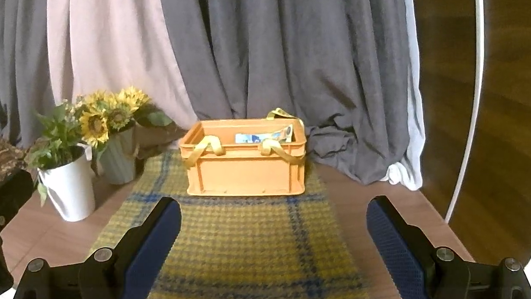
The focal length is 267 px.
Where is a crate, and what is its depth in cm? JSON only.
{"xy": [245, 168], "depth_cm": 60.7}
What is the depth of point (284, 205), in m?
0.593
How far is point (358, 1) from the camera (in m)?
0.551
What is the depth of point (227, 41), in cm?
70.7
